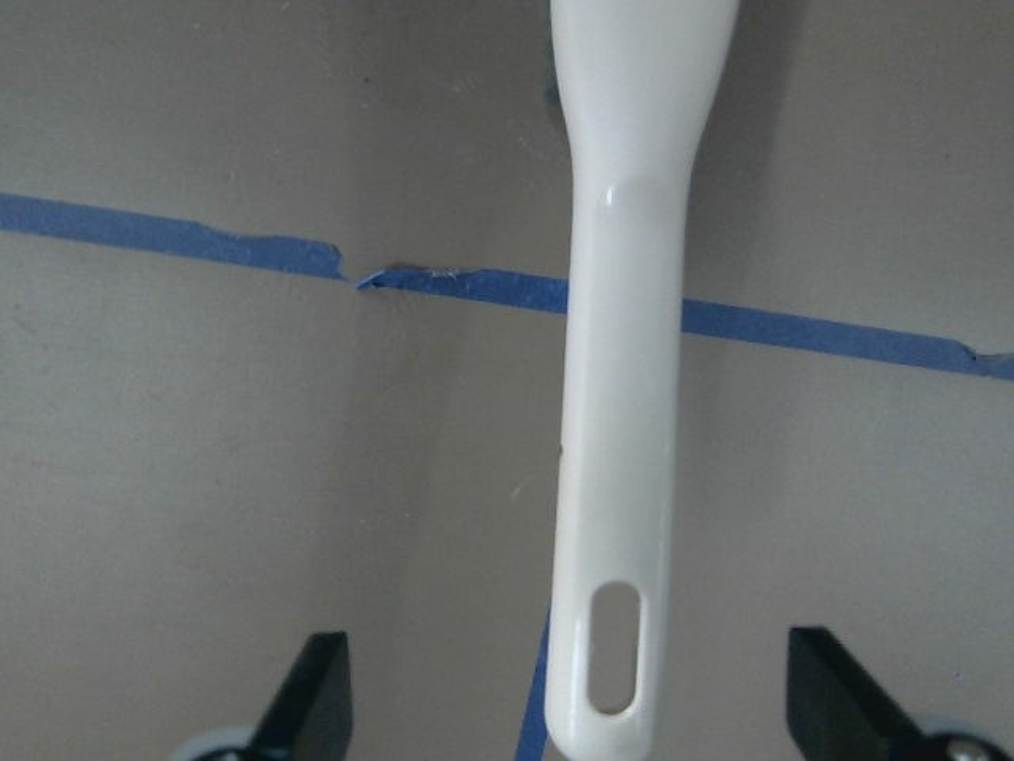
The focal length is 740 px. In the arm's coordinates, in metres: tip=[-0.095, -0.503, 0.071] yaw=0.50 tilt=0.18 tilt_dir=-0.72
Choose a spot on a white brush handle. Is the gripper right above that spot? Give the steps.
White brush handle: pixel (639, 64)
Spot straight below the gripper: (565, 648)
Error right in the image ≈ 0.016 m
Error up in the image ≈ 0.120 m
Image right, in the arm's axes = (cos(yaw), sin(yaw)) = (cos(0.50), sin(0.50)) = (0.878, 0.479)
Image up, in the arm's axes = (-sin(yaw), cos(yaw)) = (-0.479, 0.878)
Move = error right * image right + error up * image up = 0.016 * (0.878, 0.479) + 0.120 * (-0.479, 0.878) = (-0.043, 0.113) m
Goal = tip + move = (-0.095, -0.503) + (-0.043, 0.113) = (-0.138, -0.390) m
Distance to move = sqrt((-0.043)^2 + 0.113^2) = 0.121 m
Lined up (within 0.02 m)? 0.121 >= 0.02, so no
